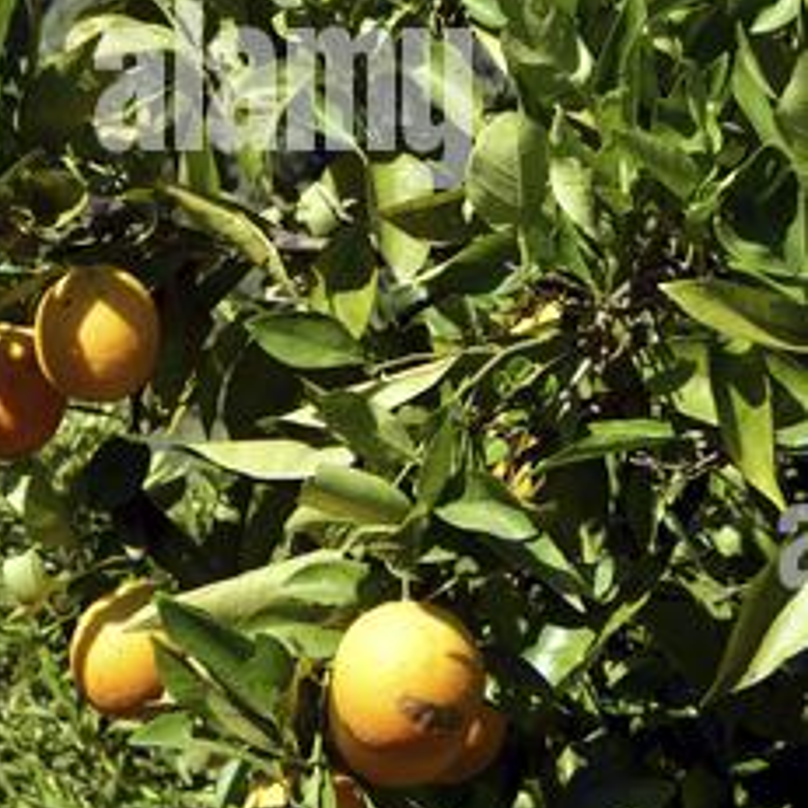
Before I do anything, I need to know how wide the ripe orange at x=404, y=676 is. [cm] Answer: 7.1 cm.
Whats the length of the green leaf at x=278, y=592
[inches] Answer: 4.6 in.
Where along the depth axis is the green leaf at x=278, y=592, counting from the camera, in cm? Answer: 148.9 cm.
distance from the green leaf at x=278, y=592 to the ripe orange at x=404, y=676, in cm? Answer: 11.6 cm.
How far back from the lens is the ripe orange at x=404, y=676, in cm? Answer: 139.0 cm.
